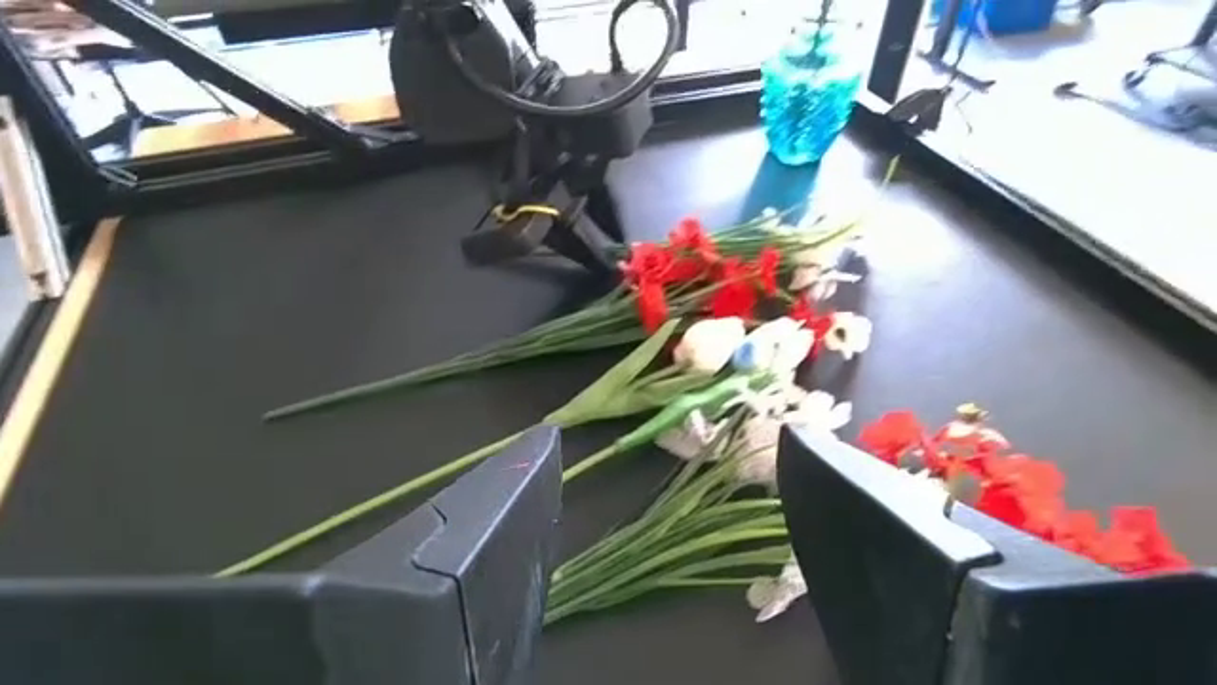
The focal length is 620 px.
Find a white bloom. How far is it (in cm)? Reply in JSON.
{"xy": [712, 339], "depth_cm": 36.8}
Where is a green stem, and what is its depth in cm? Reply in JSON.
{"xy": [348, 516], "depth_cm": 31.6}
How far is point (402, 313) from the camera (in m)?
0.434
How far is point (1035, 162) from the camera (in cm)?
230.7
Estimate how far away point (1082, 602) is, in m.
0.046
